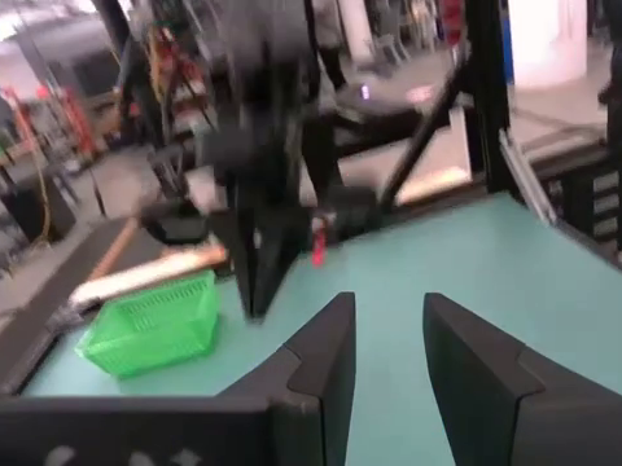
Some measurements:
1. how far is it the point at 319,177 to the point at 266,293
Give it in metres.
Around 0.78 metres.
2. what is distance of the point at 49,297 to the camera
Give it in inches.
Around 116 inches.
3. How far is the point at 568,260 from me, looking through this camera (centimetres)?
Around 47 centimetres.
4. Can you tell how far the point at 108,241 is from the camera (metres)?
Around 3.62 metres.
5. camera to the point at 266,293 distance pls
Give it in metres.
Around 0.29 metres.
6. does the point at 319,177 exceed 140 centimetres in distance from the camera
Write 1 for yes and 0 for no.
0
